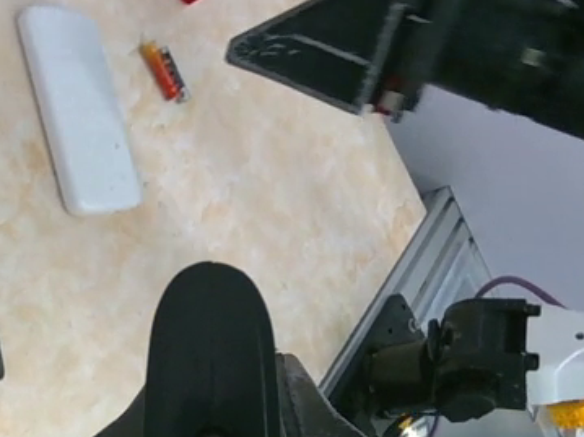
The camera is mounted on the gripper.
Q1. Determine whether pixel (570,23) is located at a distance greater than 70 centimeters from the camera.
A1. no

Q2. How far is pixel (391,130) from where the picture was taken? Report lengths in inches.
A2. I'd say 34.0 inches.

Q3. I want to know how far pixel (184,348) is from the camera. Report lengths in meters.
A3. That's 0.075 meters.

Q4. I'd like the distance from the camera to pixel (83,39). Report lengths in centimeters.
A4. About 45.4 centimeters.

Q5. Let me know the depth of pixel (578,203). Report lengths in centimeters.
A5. I'd estimate 81.6 centimeters.

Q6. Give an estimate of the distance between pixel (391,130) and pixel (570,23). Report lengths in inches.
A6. Straight line: 20.7 inches.

